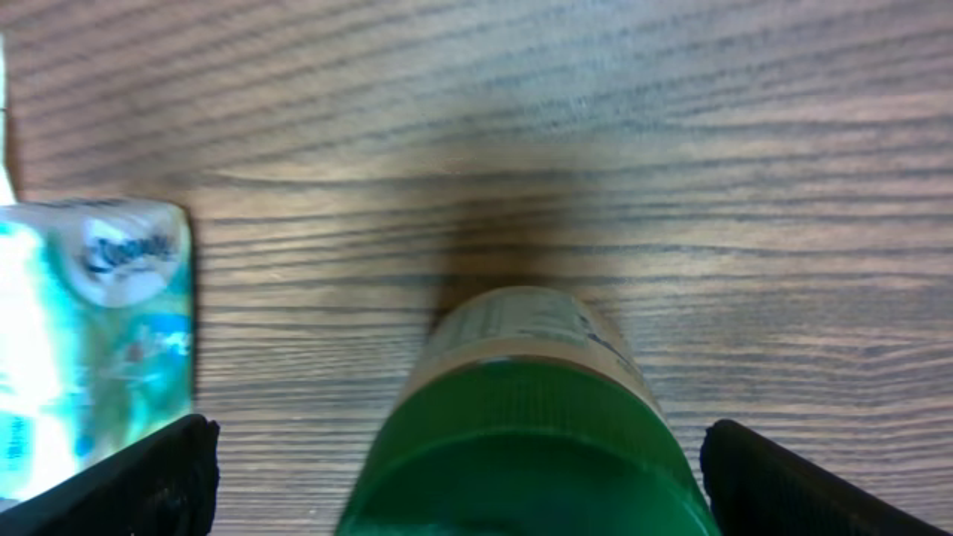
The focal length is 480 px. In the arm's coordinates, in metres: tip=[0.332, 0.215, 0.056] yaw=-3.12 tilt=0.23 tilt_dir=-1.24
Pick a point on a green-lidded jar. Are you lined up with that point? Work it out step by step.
Green-lidded jar: at (527, 447)
Going straight down, the gripper lands at: (486, 335)
Offset right in the picture ~ 0.010 m
Offset up in the picture ~ 0.015 m, after correcting for the viewing angle (in raw pixels, the point is below the landing spot)
Picture right, in the arm's axes = (cos(yaw), sin(yaw)) = (cos(-3.12), sin(-3.12)) = (-1.000, -0.022)
Picture up, in the arm's axes = (-sin(yaw), cos(yaw)) = (0.022, -1.000)
Move = offset right * picture right + offset up * picture up = 0.010 * (-1.000, -0.022) + 0.015 * (0.022, -1.000) = (-0.010, -0.015) m
Target = tip + move = (0.332, 0.215) + (-0.010, -0.015) = (0.322, 0.200) m
Distance to move = sqrt((-0.010)**2 + (-0.015)**2) = 0.018 m
Lined up (within 0.02 m)? 0.018 < 0.02, so yes
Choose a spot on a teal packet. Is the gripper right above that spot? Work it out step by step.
Teal packet: at (94, 253)
Going straight down, the gripper lands at: (486, 335)
Offset right in the picture ~ -0.097 m
Offset up in the picture ~ 0.031 m
Picture right, in the arm's axes = (cos(yaw), sin(yaw)) = (cos(-3.12), sin(-3.12)) = (-1.000, -0.022)
Picture up, in the arm's axes = (-sin(yaw), cos(yaw)) = (0.022, -1.000)
Move = offset right * picture right + offset up * picture up = -0.097 * (-1.000, -0.022) + 0.031 * (0.022, -1.000) = (0.098, -0.029) m
Target = tip + move = (0.332, 0.215) + (0.098, -0.029) = (0.430, 0.186) m
Distance to move = sqrt(0.098**2 + (-0.029)**2) = 0.102 m
Lined up (within 0.02 m)? 0.102 >= 0.02, so no
